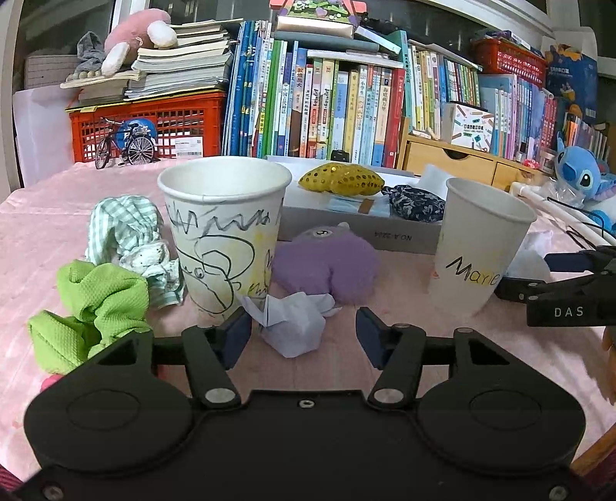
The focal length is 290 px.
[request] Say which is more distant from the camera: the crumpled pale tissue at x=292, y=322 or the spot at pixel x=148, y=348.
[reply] The crumpled pale tissue at x=292, y=322, it's more distant.
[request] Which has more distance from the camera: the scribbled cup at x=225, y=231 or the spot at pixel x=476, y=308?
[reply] The spot at pixel x=476, y=308 is deeper.
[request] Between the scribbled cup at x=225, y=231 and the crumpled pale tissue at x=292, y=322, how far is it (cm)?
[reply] Roughly 5.7 cm in a straight line.
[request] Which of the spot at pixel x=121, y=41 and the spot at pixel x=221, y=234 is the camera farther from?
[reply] Farther: the spot at pixel x=121, y=41
